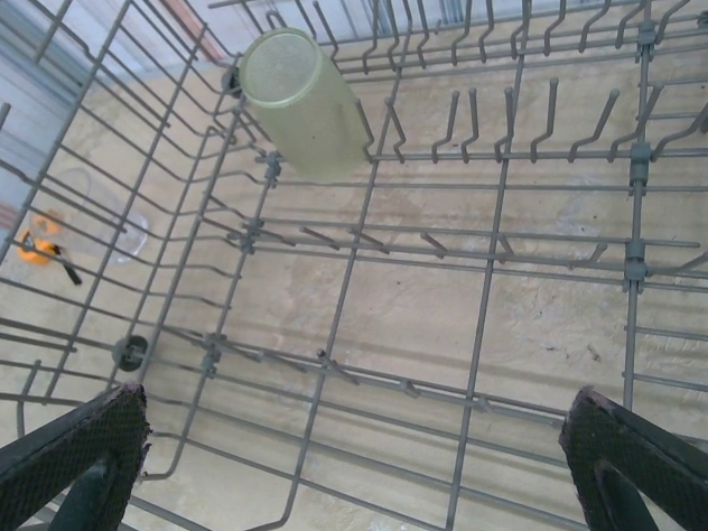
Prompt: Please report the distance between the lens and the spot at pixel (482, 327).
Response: Close to 31 cm.

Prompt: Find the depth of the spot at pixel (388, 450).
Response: Approximately 33 cm.

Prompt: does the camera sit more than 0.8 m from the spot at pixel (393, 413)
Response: Nope

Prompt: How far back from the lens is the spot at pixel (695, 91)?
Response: 34 cm.

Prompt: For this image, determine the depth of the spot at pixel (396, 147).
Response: 38 cm from the camera.

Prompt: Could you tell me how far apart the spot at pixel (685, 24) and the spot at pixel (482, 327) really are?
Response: I'd say 30 cm.

